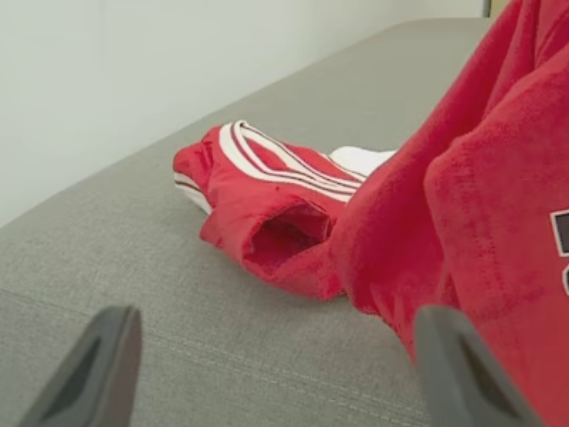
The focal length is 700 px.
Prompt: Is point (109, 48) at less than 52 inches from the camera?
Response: yes

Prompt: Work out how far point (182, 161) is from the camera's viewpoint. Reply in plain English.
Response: From the lens, point (182, 161) is about 20.1 inches away.

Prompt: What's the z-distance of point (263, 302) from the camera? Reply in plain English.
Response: Measured from the camera, point (263, 302) is 17.4 inches away.

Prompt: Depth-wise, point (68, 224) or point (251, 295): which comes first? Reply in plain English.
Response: Between point (251, 295) and point (68, 224), the nearer to the camera turns out to be point (251, 295).

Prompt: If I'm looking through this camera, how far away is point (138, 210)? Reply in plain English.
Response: Point (138, 210) sits 21.9 inches from the camera.

